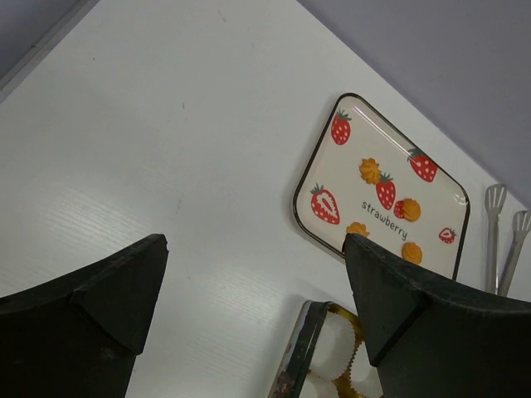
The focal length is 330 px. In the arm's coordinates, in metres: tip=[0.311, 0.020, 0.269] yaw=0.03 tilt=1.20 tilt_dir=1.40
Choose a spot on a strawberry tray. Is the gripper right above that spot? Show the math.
Strawberry tray: at (369, 182)
Spot straight below the gripper: (162, 269)
Offset right in the picture ≈ 0.319 m
Offset up in the picture ≈ 0.149 m
Picture right, in the arm's axes = (cos(yaw), sin(yaw)) = (cos(0.03), sin(0.03)) = (1.000, 0.030)
Picture up, in the arm's axes = (-sin(yaw), cos(yaw)) = (-0.030, 1.000)
Move = offset right × picture right + offset up × picture up = 0.319 × (1.000, 0.030) + 0.149 × (-0.030, 1.000) = (0.315, 0.159) m
New position = tip + move = (0.311, 0.020) + (0.315, 0.159) = (0.626, 0.179) m
Length of the move = √(0.315² + 0.159²) = 0.353 m
Lined up (within 0.02 m)? 0.353 ≥ 0.02, so no
